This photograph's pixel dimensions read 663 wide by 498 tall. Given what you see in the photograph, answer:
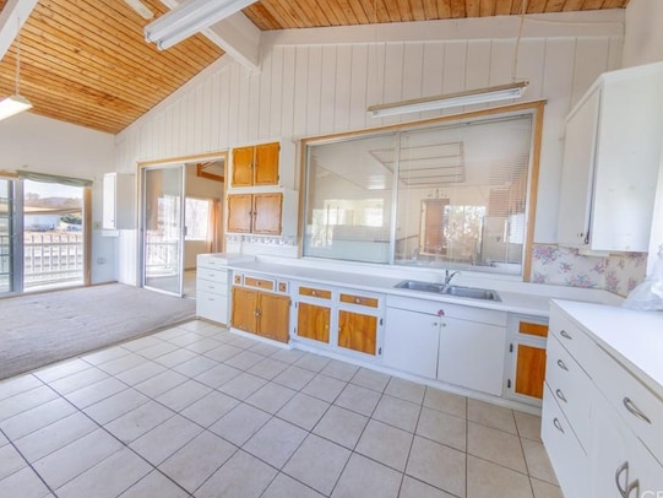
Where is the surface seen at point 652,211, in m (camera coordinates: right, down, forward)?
(1.90, -0.22, 1.58)

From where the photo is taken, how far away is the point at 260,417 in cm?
204

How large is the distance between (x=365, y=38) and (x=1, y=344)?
5121 mm

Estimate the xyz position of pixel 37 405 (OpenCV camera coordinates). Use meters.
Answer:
(-2.13, 1.14, 2.13)

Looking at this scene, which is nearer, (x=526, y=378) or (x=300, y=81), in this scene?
(x=526, y=378)

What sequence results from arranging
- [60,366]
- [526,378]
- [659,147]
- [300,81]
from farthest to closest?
[300,81] > [60,366] > [526,378] > [659,147]

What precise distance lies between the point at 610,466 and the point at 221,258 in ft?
12.8

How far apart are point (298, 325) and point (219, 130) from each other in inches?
129

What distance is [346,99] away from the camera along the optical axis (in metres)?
3.30

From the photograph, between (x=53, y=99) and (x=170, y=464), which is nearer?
(x=170, y=464)

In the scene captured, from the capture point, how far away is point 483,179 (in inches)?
104

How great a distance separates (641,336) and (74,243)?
7.88 m

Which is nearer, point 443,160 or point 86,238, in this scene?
point 443,160

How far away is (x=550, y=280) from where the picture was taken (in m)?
2.38

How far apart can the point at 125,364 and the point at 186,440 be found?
1.38m

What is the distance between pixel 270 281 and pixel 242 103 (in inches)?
107

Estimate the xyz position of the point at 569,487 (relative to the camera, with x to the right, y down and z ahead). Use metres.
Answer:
(1.17, 1.16, 1.33)

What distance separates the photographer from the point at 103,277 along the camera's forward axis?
596cm

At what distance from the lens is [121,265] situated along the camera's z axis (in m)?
6.05

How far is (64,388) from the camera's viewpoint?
235 cm

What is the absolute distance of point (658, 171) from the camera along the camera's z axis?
1534 mm

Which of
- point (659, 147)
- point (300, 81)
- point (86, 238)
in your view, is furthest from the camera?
point (86, 238)

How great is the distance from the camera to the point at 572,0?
2.22 m
